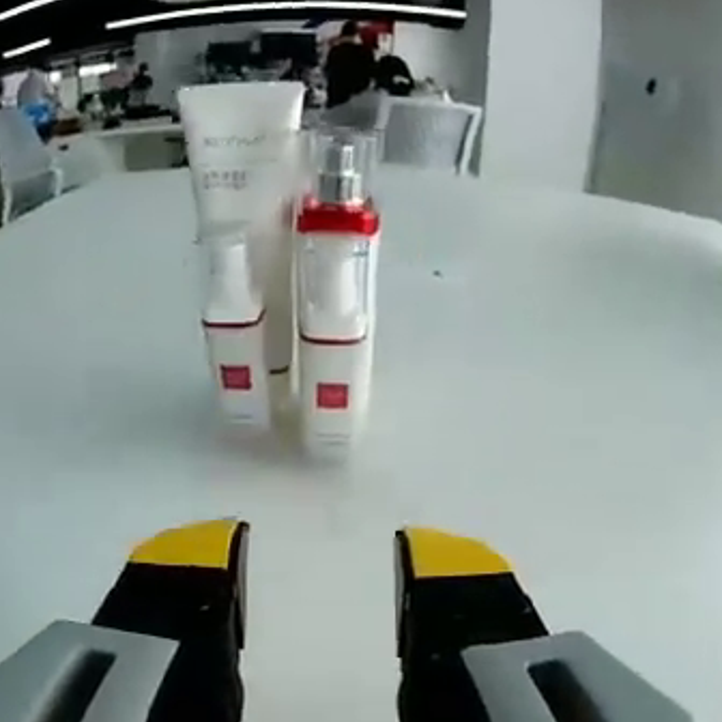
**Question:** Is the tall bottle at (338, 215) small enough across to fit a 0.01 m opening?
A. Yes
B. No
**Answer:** B.

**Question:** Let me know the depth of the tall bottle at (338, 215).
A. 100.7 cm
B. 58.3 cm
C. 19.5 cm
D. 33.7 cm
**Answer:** C.

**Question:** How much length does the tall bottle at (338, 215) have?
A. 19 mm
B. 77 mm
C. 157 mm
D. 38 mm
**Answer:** C.

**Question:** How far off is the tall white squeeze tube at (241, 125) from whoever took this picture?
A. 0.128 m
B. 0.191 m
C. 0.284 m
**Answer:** B.

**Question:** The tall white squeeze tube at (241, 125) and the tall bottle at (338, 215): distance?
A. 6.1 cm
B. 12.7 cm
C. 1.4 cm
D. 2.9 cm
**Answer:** A.

